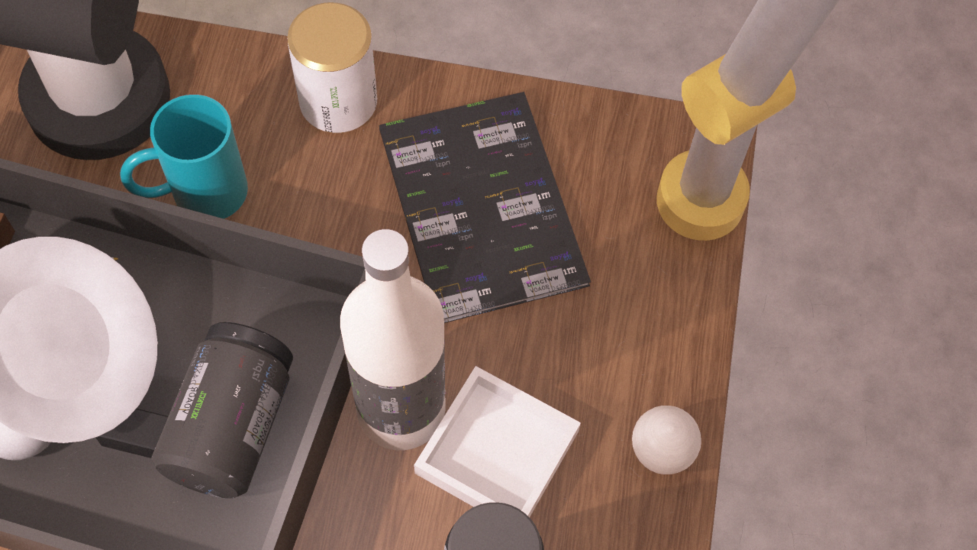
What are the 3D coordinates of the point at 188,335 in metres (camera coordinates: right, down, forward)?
(-0.262, 0.053, 1.172)

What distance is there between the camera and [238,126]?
1269 millimetres

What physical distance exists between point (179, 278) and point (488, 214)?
282 millimetres

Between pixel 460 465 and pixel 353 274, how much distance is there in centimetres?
18.5

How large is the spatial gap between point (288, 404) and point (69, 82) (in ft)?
1.128

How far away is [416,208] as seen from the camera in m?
1.224

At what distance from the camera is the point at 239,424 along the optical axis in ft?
3.483

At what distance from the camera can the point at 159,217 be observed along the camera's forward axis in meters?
1.154

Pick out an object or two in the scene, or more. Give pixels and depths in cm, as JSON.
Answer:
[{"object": "bottle", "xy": [394, 347], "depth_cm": 95.3}, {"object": "jar", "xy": [224, 411], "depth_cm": 105.9}]

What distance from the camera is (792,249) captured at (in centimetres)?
201.2

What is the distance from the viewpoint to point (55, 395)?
1.063 m

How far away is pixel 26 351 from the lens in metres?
1.057

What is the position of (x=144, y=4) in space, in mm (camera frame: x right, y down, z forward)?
(-558, -439, 2178)

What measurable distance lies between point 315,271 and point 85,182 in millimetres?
211

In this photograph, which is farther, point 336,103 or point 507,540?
point 336,103

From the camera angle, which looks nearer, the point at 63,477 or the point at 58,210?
the point at 63,477

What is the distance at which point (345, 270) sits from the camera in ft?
3.745

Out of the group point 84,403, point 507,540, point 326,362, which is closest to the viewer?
point 507,540
